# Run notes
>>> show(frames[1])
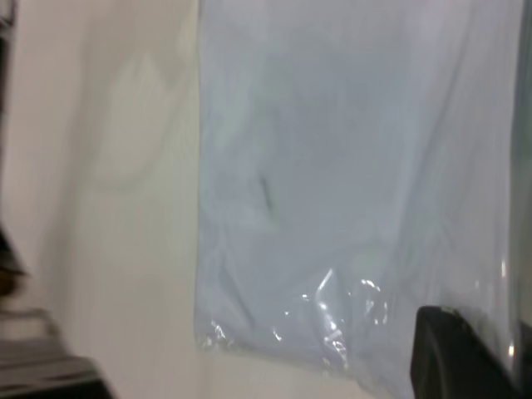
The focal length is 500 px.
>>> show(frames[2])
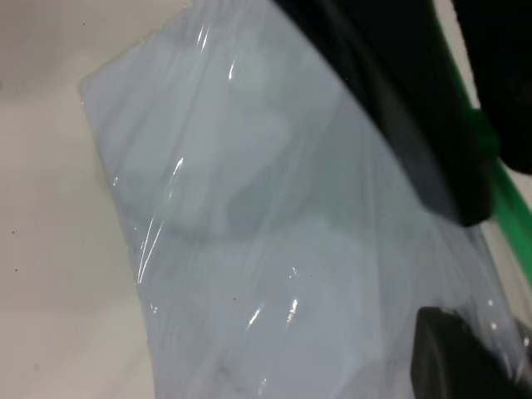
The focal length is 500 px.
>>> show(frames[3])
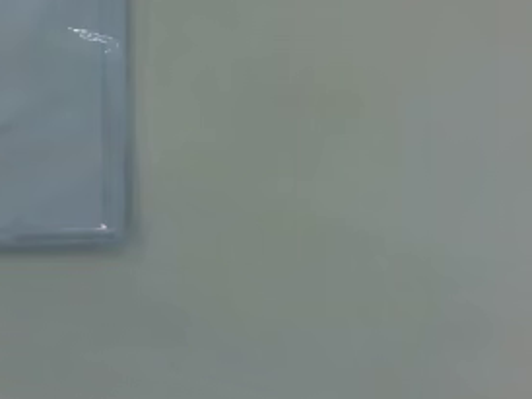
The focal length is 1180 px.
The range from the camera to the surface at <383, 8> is 0.621 metres.
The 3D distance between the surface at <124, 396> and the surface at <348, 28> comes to 0.231 metres.
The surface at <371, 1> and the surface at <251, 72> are 0.080 metres apart.
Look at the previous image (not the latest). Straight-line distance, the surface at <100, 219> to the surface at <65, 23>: 0.167 metres.
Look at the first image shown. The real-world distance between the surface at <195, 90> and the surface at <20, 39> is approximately 0.403 metres.
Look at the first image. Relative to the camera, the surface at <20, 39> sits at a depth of 0.596 metres.
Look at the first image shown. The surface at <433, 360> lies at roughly 0.100 metres from the camera.
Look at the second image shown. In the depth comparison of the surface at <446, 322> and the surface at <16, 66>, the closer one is the surface at <446, 322>.
